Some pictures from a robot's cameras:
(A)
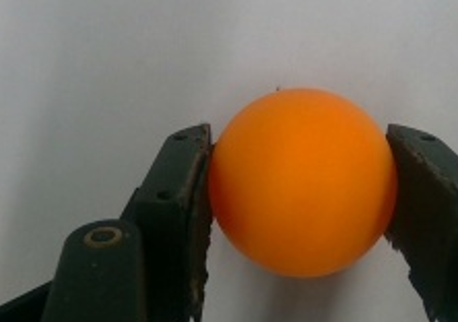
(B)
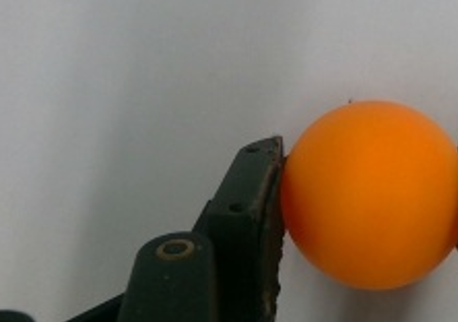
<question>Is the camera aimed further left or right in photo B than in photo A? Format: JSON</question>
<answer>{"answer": "left"}</answer>
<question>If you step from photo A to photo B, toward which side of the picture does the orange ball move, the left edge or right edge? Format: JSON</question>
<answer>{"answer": "right edge"}</answer>
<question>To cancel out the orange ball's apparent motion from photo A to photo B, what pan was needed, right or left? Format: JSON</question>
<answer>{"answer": "right"}</answer>
